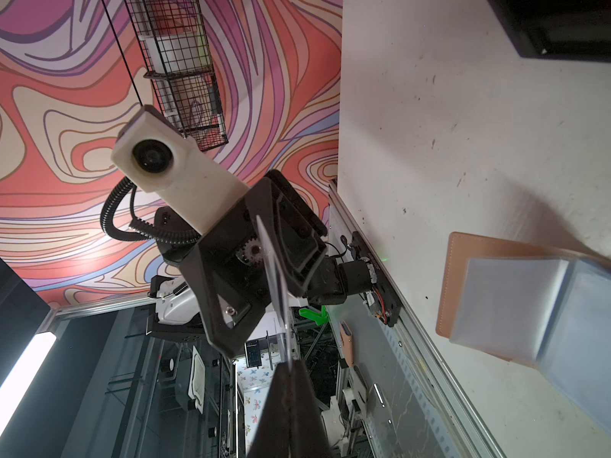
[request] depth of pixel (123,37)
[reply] 466mm
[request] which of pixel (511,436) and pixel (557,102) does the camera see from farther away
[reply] Pixel (511,436)
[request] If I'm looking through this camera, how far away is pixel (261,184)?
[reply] 166mm
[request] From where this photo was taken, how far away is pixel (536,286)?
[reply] 200mm
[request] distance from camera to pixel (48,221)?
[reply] 631mm
